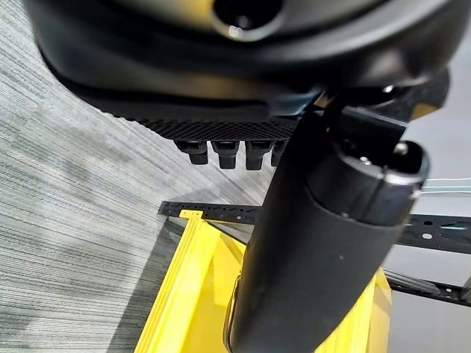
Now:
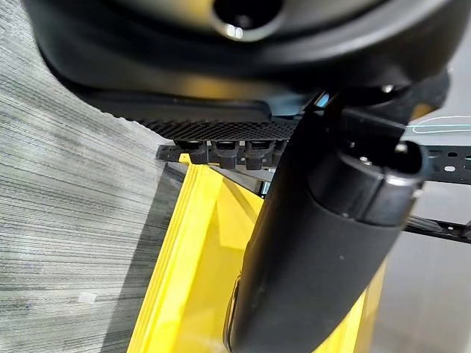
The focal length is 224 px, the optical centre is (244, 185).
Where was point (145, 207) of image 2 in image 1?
[142, 261]
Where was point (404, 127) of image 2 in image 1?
on the gripper
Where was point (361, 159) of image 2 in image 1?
on the gripper
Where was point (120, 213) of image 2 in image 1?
[116, 267]
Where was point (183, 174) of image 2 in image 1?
[182, 227]
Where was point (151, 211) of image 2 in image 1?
[148, 265]
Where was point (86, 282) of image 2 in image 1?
[72, 341]
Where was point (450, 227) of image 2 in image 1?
[448, 290]
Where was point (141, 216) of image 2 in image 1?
[137, 270]
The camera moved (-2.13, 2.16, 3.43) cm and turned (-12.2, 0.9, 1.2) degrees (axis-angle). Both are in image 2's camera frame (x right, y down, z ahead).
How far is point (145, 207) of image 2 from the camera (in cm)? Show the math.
Match in image 1: (142, 261)
Lens distortion: small
Without the rotation = (142, 261) rotated by (12.2, -0.9, -1.2) degrees = (144, 213)
Shift in y = 213 − 207 = 6 px, too small to triangulate
Depth by eye ≈ 67.6 cm
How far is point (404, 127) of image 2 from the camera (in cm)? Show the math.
Match in image 1: it moves with the camera, so can't triangulate
Depth by eye ≈ 6.3 cm
